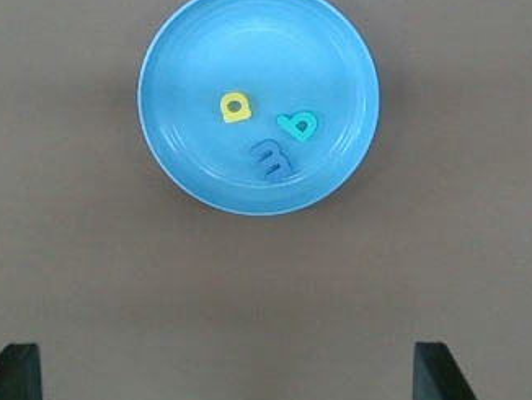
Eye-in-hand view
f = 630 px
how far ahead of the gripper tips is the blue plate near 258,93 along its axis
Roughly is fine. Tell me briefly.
38cm from the fingertips.
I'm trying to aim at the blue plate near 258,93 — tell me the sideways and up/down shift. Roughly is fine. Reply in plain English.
0cm to the right and 5cm up to line up with the blue plate near 258,93.
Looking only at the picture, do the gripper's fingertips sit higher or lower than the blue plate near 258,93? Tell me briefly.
In the picture, the gripper's fingertips appear lower than the blue plate near 258,93.
